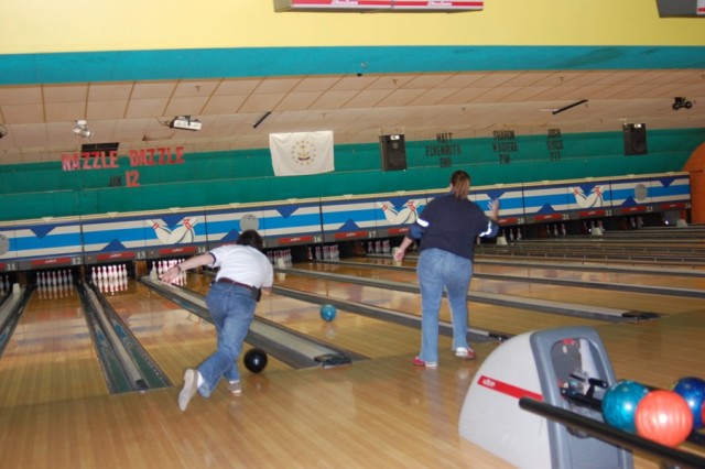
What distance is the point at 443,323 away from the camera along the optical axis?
6.30 meters

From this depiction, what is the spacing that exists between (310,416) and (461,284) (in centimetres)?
129

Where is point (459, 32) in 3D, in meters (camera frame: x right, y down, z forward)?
(0.70, -1.31, 5.04)

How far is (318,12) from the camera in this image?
459 cm

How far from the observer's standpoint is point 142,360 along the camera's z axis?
5824 mm

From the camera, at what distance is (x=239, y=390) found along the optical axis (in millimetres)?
4340

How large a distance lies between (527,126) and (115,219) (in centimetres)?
710

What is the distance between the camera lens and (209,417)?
12.6 feet

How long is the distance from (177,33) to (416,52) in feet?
5.21

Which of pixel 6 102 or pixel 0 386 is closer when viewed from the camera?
pixel 0 386

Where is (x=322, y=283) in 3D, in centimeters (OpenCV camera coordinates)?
(-41, 66, 1048)

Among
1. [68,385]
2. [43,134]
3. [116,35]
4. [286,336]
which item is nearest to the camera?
[116,35]

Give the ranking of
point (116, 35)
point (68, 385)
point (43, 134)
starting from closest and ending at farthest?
point (116, 35), point (68, 385), point (43, 134)

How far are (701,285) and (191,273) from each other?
8761 mm

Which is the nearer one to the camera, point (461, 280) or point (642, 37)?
point (461, 280)

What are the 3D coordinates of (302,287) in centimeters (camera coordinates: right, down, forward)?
(-65, 69, 1012)

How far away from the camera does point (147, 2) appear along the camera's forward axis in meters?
4.29

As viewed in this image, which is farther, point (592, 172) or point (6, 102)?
point (592, 172)

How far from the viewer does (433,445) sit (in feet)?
10.4

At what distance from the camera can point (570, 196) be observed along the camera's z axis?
51.0 ft

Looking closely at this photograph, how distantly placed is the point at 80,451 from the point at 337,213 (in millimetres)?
10848

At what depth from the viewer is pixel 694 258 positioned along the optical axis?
933 cm

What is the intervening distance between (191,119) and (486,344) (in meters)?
5.02
